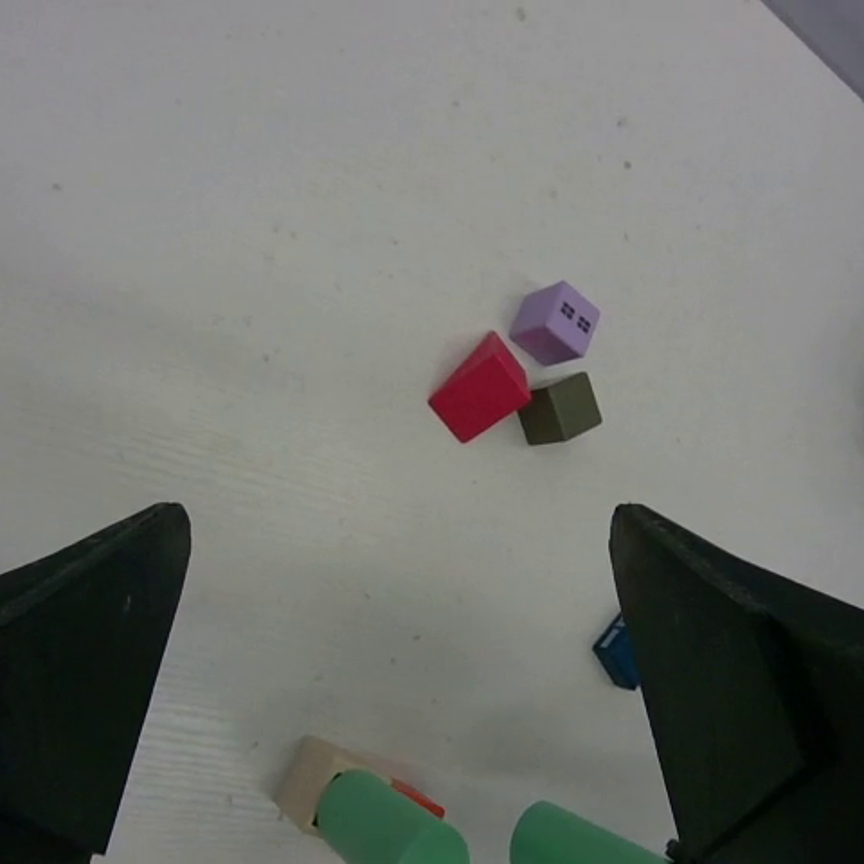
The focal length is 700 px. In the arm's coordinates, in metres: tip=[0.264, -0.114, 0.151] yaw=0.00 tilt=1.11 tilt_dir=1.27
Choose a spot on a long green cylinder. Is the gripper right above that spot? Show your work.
Long green cylinder: at (369, 823)
Going straight down, the gripper lands at: (208, 560)
Error right in the image: about 0.042 m
Error up in the image: about -0.086 m
Image right, in the arm's axes = (cos(yaw), sin(yaw)) = (cos(0.00), sin(0.00)) = (1.000, 0.000)
Image up, in the arm's axes = (-sin(yaw), cos(yaw)) = (0.000, 1.000)
Move = error right * image right + error up * image up = 0.042 * (1.000, 0.000) + (-0.086) * (0.000, 1.000) = (0.042, -0.086) m
Target = tip + move = (0.264, -0.114) + (0.042, -0.086) = (0.306, -0.200) m
Distance to move = sqrt(0.042^2 + (-0.086)^2) = 0.096 m
Lined up (within 0.02 m)? 0.096 >= 0.02, so no
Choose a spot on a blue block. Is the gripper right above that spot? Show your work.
Blue block: at (612, 648)
Going straight down, the gripper lands at: (208, 560)
Error right in the image: about 0.214 m
Error up in the image: about -0.045 m
Image right, in the arm's axes = (cos(yaw), sin(yaw)) = (cos(0.00), sin(0.00)) = (1.000, 0.000)
Image up, in the arm's axes = (-sin(yaw), cos(yaw)) = (0.000, 1.000)
Move = error right * image right + error up * image up = 0.214 * (1.000, 0.000) + (-0.045) * (0.000, 1.000) = (0.214, -0.045) m
Target = tip + move = (0.264, -0.114) + (0.214, -0.045) = (0.478, -0.159) m
Distance to move = sqrt(0.214^2 + (-0.045)^2) = 0.219 m
Lined up (within 0.02 m)? 0.219 >= 0.02, so no
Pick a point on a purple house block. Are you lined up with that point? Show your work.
Purple house block: at (557, 319)
Going straight down, the gripper lands at: (208, 560)
Error right in the image: about 0.156 m
Error up in the image: about 0.119 m
Image right, in the arm's axes = (cos(yaw), sin(yaw)) = (cos(0.00), sin(0.00)) = (1.000, 0.000)
Image up, in the arm's axes = (-sin(yaw), cos(yaw)) = (0.000, 1.000)
Move = error right * image right + error up * image up = 0.156 * (1.000, 0.000) + 0.119 * (0.000, 1.000) = (0.156, 0.119) m
Target = tip + move = (0.264, -0.114) + (0.156, 0.119) = (0.420, 0.005) m
Distance to move = sqrt(0.156^2 + 0.119^2) = 0.196 m
Lined up (within 0.02 m)? 0.196 >= 0.02, so no
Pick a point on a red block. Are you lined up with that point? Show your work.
Red block: at (485, 391)
Going straight down, the gripper lands at: (208, 560)
Error right in the image: about 0.120 m
Error up in the image: about 0.080 m
Image right, in the arm's axes = (cos(yaw), sin(yaw)) = (cos(0.00), sin(0.00)) = (1.000, 0.000)
Image up, in the arm's axes = (-sin(yaw), cos(yaw)) = (0.000, 1.000)
Move = error right * image right + error up * image up = 0.120 * (1.000, 0.000) + 0.080 * (0.000, 1.000) = (0.120, 0.080) m
Target = tip + move = (0.264, -0.114) + (0.120, 0.080) = (0.384, -0.034) m
Distance to move = sqrt(0.120^2 + 0.080^2) = 0.144 m
Lined up (within 0.02 m)? 0.144 >= 0.02, so no
